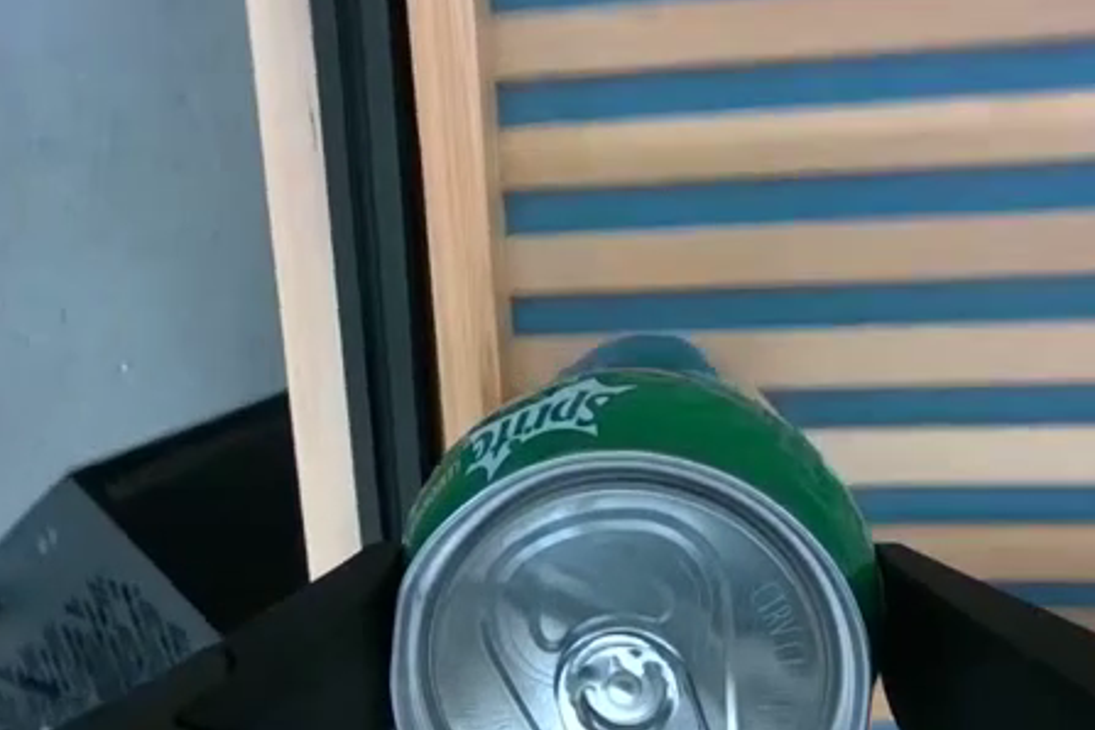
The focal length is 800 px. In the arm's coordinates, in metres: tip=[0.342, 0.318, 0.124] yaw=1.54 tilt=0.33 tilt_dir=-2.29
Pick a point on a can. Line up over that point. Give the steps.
Can: pixel (633, 677)
Spot straight below the gripper: (639, 580)
Offset right in the picture ≈ 0.003 m
Offset up in the picture ≈ -0.003 m
Picture right, in the arm's axes = (cos(yaw), sin(yaw)) = (cos(1.54), sin(1.54)) = (0.031, 1.000)
Picture up, in the arm's axes = (-sin(yaw), cos(yaw)) = (-1.000, 0.031)
Move = offset right × picture right + offset up × picture up = 0.003 × (0.031, 1.000) + (-0.003) × (-1.000, 0.031) = (0.003, 0.003) m
Goal = tip + move = (0.342, 0.318) + (0.003, 0.003) = (0.345, 0.321) m
Distance to move = √(0.003² + 0.003²) = 0.004 m
Lined up already (within 0.02 m)? 0.004 < 0.02, so yes
